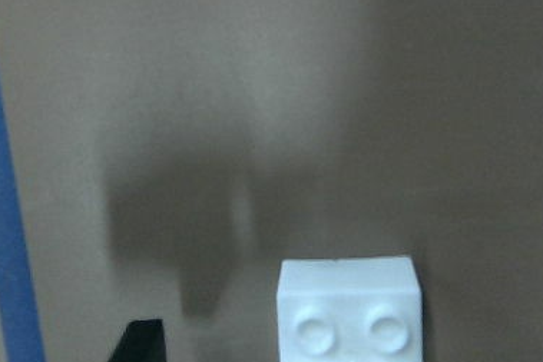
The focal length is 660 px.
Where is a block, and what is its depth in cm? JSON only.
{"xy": [350, 358], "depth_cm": 14.7}
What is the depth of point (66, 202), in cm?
16.6
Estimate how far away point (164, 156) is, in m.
0.165
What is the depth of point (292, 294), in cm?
14.7
